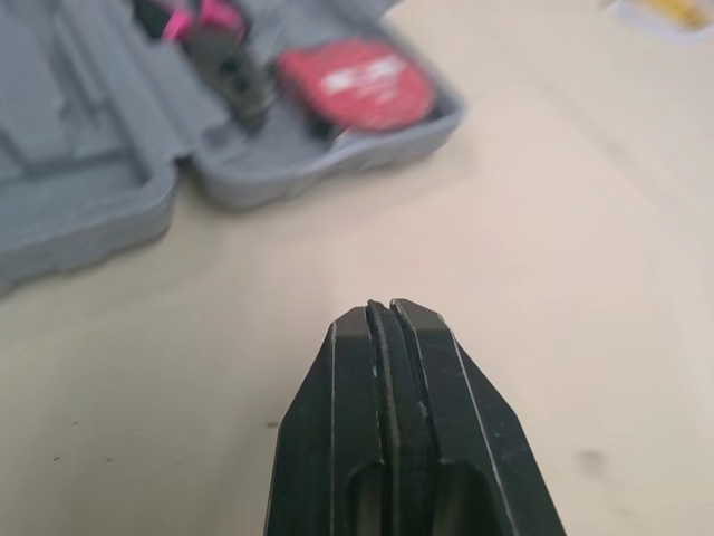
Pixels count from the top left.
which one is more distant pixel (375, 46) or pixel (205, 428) Pixel (375, 46)
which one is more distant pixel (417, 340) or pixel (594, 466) Pixel (594, 466)
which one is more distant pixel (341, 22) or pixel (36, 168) Pixel (341, 22)
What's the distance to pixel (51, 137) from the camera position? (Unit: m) 0.143 m
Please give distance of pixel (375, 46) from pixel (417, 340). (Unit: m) 0.170 m
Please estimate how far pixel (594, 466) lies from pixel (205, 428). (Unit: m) 0.118 m
